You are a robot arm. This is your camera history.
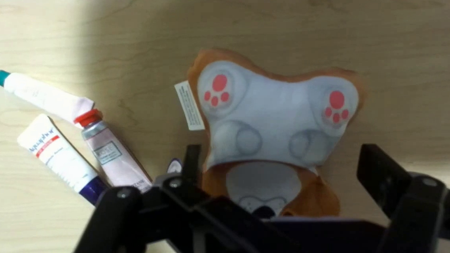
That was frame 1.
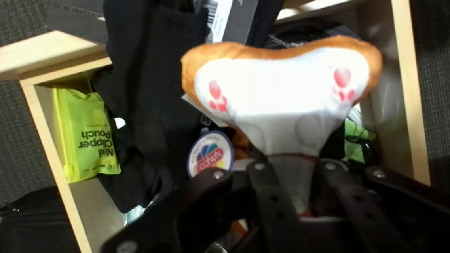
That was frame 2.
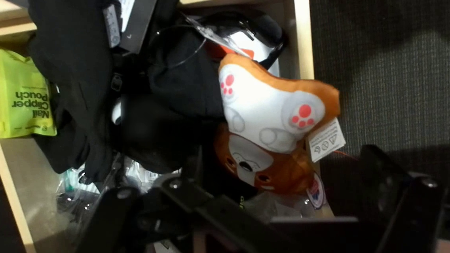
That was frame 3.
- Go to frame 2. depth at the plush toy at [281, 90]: 5.2 inches
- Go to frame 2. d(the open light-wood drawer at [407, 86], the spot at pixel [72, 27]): 9.9 inches
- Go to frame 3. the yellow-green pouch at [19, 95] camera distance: 12.3 inches
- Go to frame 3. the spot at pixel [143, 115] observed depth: 9.7 inches
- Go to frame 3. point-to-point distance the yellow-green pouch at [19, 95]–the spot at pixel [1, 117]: 1.1 inches
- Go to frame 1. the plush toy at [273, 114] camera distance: 6.3 inches
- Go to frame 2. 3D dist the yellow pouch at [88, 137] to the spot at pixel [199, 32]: 7.6 inches
